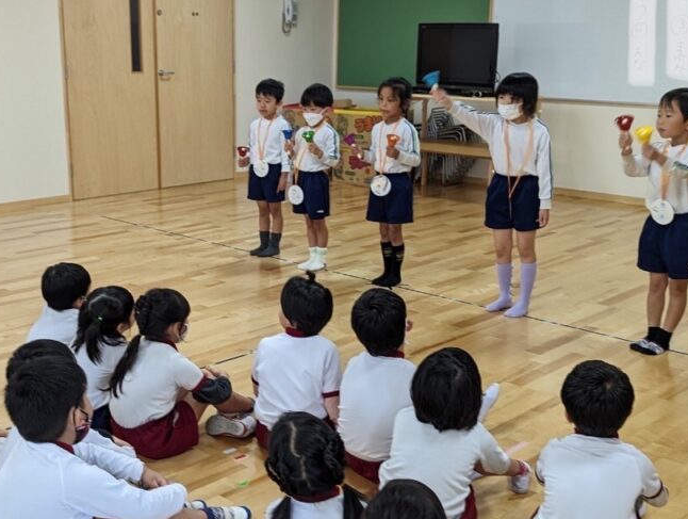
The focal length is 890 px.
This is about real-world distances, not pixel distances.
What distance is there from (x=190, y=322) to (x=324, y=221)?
1485mm

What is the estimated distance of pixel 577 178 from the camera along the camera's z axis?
816 cm

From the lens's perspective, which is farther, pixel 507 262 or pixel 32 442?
pixel 507 262

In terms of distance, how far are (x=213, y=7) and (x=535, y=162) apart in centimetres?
484

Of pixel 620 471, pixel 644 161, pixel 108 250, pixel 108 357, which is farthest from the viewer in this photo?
pixel 108 250

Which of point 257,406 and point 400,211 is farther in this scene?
point 400,211

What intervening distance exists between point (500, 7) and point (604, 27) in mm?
1017

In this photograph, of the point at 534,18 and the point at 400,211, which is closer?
the point at 400,211

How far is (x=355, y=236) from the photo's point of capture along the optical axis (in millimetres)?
6535

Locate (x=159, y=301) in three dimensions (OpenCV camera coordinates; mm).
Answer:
(-592, 133, 2812)

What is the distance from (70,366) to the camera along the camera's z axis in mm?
1995

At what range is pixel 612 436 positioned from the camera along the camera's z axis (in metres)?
2.28

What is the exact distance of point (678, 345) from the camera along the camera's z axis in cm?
427

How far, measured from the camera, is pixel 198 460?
2.95m

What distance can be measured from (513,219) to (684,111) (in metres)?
1.06

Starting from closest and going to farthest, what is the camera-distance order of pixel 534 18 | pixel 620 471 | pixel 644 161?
pixel 620 471
pixel 644 161
pixel 534 18

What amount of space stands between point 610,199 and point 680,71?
3.91 feet

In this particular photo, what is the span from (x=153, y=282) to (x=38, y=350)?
2.84 metres

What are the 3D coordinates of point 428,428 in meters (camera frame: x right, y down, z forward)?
(0.22, 0.45, 2.34)

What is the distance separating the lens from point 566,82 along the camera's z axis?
804cm

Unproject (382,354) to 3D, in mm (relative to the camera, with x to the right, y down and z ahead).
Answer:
(118, 291, 2730)

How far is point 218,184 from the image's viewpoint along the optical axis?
8.66 m

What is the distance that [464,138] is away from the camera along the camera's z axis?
8303 mm
